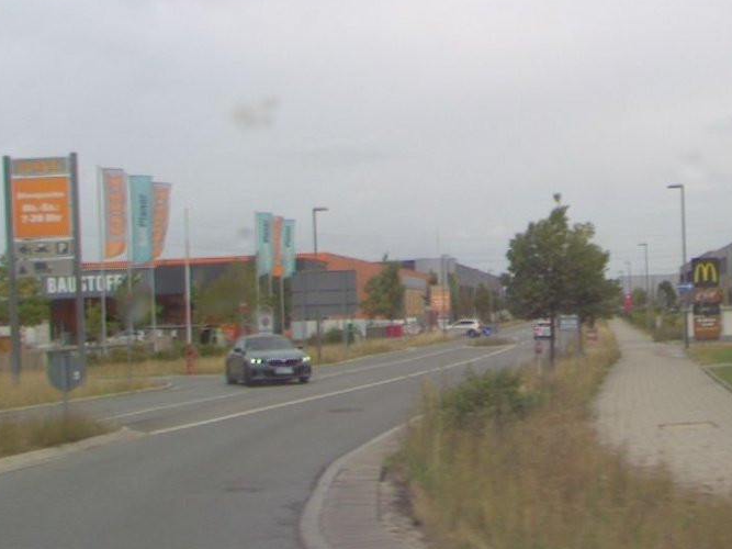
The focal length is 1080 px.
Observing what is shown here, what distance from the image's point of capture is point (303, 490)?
462 inches

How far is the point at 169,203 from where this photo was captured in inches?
2451

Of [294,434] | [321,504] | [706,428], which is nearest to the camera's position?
[321,504]

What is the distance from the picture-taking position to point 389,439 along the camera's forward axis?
16784 mm

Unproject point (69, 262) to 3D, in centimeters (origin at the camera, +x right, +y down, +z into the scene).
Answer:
(-935, -29, 3637)

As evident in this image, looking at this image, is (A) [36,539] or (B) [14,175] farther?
(B) [14,175]

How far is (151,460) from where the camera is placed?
1483 cm

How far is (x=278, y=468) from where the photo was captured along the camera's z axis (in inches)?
534

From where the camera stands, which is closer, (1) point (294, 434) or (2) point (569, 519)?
(2) point (569, 519)

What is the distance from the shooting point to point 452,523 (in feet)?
30.3

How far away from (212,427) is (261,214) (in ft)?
202

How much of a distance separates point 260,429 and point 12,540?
33.0 ft

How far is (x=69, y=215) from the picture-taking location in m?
36.5

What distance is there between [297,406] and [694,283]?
2844cm

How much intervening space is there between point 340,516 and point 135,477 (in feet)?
13.6

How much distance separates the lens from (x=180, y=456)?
15258 millimetres

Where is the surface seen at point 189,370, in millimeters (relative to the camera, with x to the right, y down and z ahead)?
(-6707, 3651, 43102)

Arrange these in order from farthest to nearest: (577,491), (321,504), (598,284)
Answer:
1. (598,284)
2. (321,504)
3. (577,491)

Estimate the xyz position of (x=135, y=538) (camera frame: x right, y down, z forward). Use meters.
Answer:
(-1.80, 2.03, 8.80)

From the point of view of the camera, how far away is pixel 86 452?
15890 mm

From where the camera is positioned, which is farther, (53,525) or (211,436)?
(211,436)

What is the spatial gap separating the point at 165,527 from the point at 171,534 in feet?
1.24

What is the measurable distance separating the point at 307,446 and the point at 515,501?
8395 millimetres
